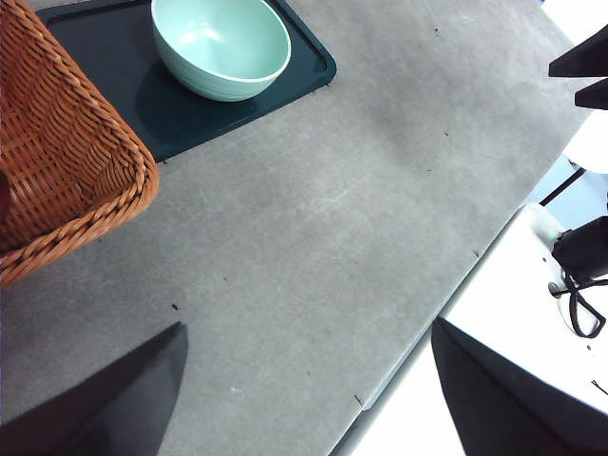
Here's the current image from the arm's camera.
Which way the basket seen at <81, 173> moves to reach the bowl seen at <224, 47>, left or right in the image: right.
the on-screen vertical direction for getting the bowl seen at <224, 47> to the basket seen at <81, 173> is down
